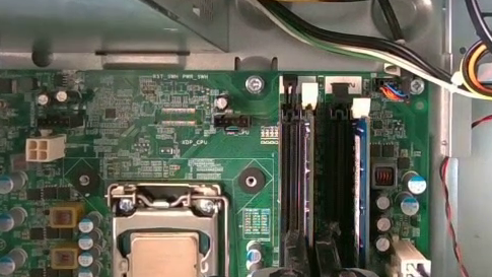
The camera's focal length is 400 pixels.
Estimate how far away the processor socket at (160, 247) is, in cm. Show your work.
Real size ≈ 5.0 cm
Endpoints: (113, 250), (228, 245)
Apparent size = √((228 - 113)² + (250 - 245)²) = 115 px
Distance from the camera = focal length · real size / apparent size = 400 · 5.0 / 115 = 17.4 cm
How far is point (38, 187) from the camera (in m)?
0.178
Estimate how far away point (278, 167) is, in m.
0.178
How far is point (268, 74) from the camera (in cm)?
18.0
